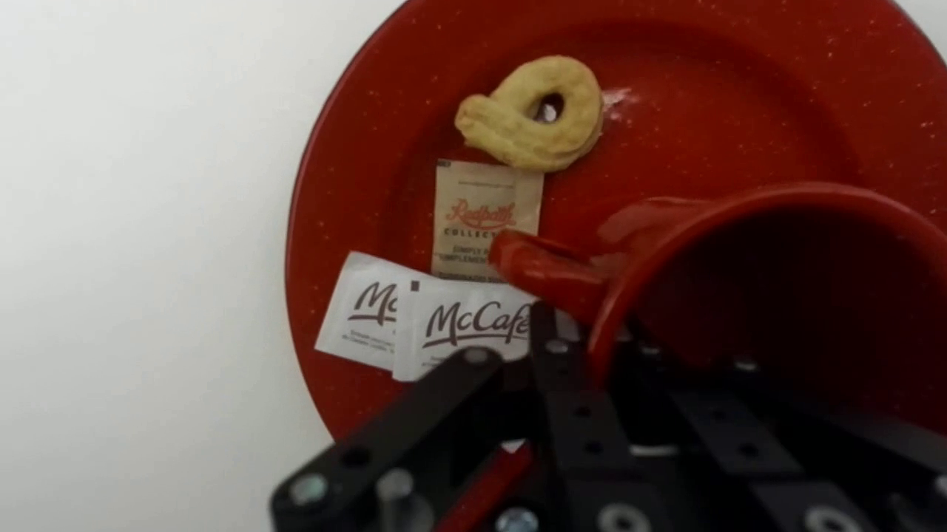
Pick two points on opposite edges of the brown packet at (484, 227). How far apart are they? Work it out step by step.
True size ≈ 4.8 cm
Opposite edges: (480, 281), (490, 164)
Size in pixels = √((490 - 480)² + (281 - 164)²) = 117 px
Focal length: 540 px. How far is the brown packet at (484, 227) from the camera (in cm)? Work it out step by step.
Distance from the camera = focal length × true size / size in pixels = 540 × 4.8 / 117 = 22.2 cm
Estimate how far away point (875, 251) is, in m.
0.140
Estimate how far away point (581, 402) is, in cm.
10.0
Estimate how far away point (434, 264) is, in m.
0.225
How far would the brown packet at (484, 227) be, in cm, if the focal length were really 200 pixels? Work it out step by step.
Distance from the camera = focal length × true size / size in pixels = 200 × 4.8 / 117 = 8.2 cm
